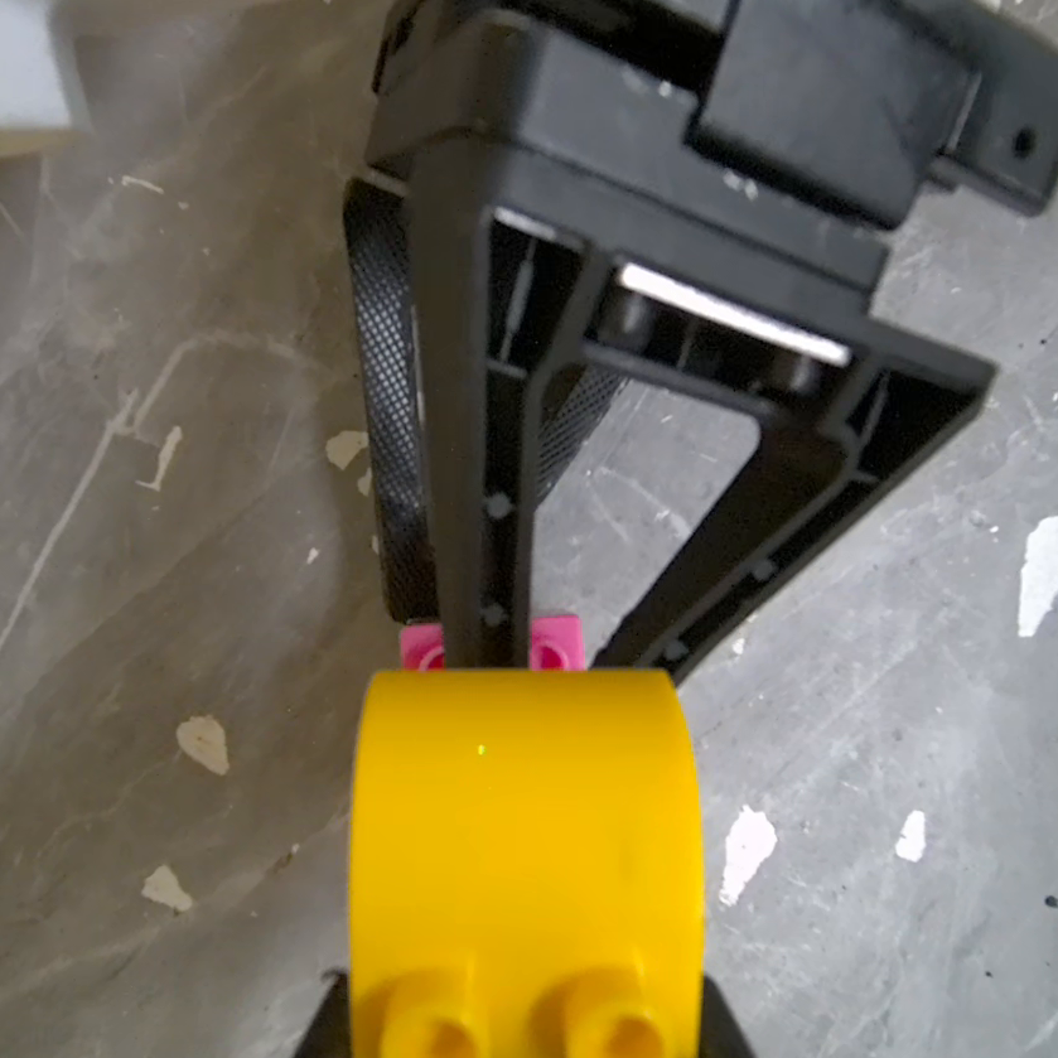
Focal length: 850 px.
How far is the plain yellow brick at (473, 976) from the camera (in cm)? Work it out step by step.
Actual size ≈ 3.1 cm
Edge pixels: (349, 976), (703, 976)
Apparent size = 703 - 349 = 354 px
Depth = focal length · actual size / apparent size = 850 · 3.1 / 354 = 7.4 cm
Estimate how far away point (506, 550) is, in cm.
11.1
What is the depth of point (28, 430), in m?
0.181
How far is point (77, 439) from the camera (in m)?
0.182
